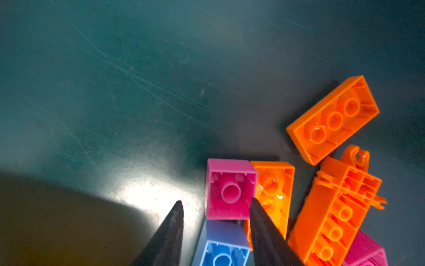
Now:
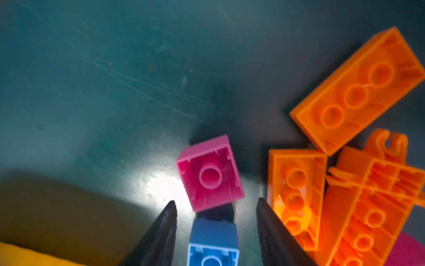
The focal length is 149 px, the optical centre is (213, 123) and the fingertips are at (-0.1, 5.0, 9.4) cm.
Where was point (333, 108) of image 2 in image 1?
[319, 128]
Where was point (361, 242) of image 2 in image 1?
[334, 233]
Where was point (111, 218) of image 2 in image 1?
[109, 223]
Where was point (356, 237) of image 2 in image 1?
[331, 229]
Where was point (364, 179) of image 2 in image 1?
[341, 182]
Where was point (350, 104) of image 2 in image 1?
[331, 126]
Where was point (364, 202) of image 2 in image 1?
[338, 201]
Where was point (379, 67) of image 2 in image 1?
[350, 101]
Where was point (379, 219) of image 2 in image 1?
[348, 215]
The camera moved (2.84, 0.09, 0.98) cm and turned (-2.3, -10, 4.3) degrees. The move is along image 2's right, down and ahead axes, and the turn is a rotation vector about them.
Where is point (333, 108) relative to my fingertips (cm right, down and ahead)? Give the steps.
Same point in image 1: (319, 128)
Lens distortion: small
Corrected for the turn = (319, 128) rotated by (2.3, 10, -4.3) degrees = (364, 112)
Shift in x = 364 − 333 = 31 px
Pixels from centre = 364 − 213 = 151 px
Depth = (focal length × move right − pixels from centre × move ahead) / shift = (149 × 2.84 − 151 × 0.98) / 31 = (423.16 − 147.98) / 31 = 275.18 / 31 = 8.9 cm
Right of the camera = (x − centre x) × depth / focal length = (333 − 213) × 8.9 / 149 = 7.2 cm
Down from the camera = (y − centre y) × depth / focal length = (108 − 123) × 8.9 / 149 = -0.9 cm
From the fingertips = (right, down, depth) − fingertips = (7.2, -0.9, 8.9) − (-0.1, 5.0, 9.4) = (7.3, -5.9, -0.5) cm
Would closing now pinch that exact spot? no
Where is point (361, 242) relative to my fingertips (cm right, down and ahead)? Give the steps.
Same point in image 1: (334, 233)
Lens distortion: small
Corrected for the turn = (334, 233) rotated by (2.3, 10, -4.3) degrees = (390, 232)
Shift in x = 390 − 361 = 29 px
Pixels from centre = 390 − 213 = 177 px
Depth = (focal length × move right − pixels from centre × move ahead) / shift = (149 × 2.84 − 177 × 0.98) / 29 = (423.16 − 173.46) / 29 = 249.7 / 29 = 8.6 cm
Right of the camera ≈ 8.5 cm
Down from the camera ≈ 6.5 cm
From the fingertips = (right, down, depth) − fingertips = (8.5, 6.5, 8.6) − (-0.1, 5.0, 9.4) = (8.6, 1.5, -0.8) cm
Would closing now pinch that exact spot? no
